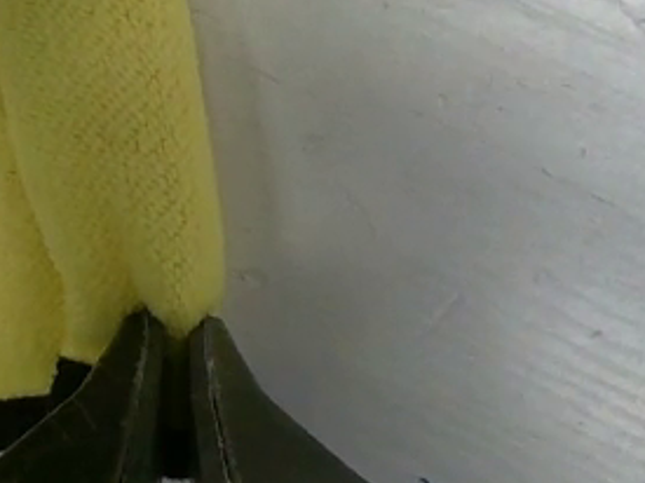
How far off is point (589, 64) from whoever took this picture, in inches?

5.7 inches

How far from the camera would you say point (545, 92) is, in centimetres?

14.7 centimetres

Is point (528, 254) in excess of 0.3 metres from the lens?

no

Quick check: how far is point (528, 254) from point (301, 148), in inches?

1.6 inches

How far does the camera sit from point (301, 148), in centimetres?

15.2 centimetres

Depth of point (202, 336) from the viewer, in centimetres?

13.3 centimetres

